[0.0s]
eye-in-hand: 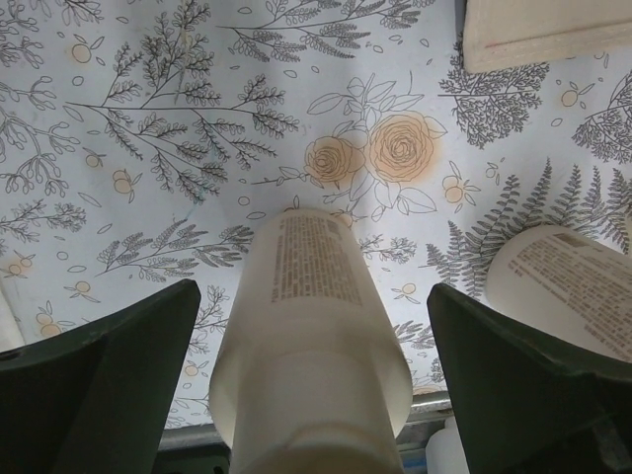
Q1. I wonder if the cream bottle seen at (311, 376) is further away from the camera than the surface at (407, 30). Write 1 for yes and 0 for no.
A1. 0

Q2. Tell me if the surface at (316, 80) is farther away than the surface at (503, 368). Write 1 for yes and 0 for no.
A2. 1

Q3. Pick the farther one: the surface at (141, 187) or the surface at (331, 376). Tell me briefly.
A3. The surface at (141, 187) lies farther out.

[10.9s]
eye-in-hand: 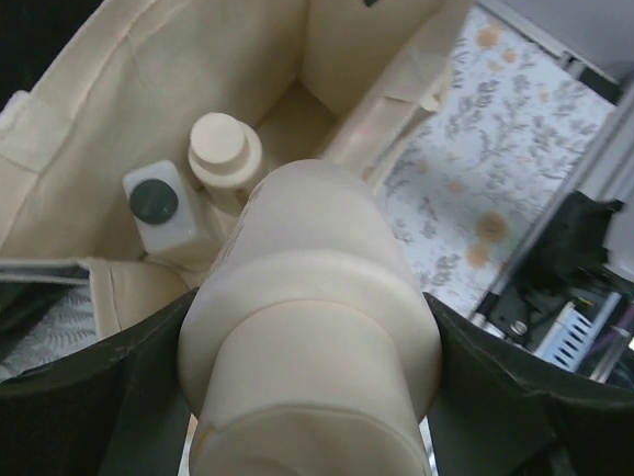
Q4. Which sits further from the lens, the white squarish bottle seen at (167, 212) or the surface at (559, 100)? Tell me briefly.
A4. The more distant is the surface at (559, 100).

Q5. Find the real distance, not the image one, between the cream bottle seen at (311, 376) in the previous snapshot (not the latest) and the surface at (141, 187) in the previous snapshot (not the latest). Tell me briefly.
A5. About 6.5 in, straight-line.

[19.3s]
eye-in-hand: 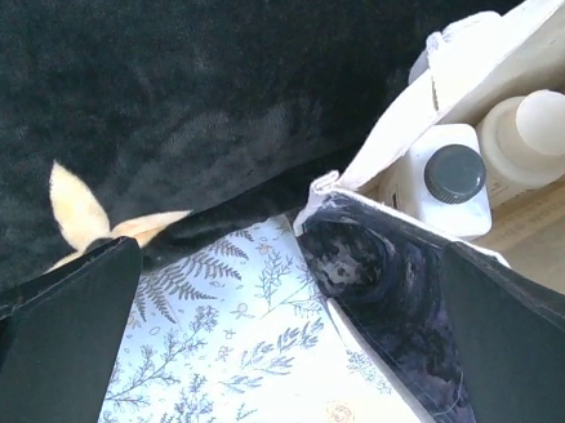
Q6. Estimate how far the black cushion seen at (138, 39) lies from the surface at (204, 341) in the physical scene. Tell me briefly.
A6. Around 11.2 in, point to point.

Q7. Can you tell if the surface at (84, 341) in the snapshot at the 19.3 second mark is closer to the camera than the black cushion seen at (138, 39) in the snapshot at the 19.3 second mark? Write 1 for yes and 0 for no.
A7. 1

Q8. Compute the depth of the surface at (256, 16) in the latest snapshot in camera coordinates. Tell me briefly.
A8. Depth: 11.2 in.

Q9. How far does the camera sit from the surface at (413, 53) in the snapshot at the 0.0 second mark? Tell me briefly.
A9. Looks like 8.0 in.

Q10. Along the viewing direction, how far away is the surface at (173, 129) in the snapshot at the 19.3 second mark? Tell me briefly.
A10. About 12.1 in.

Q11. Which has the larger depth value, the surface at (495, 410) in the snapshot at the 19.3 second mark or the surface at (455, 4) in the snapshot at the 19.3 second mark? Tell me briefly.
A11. Probably the surface at (455, 4) in the snapshot at the 19.3 second mark.

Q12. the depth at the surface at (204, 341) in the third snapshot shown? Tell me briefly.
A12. It's 18.3 in away.

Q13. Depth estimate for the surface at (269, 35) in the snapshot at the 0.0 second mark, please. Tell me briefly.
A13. I'd estimate 7.7 in.

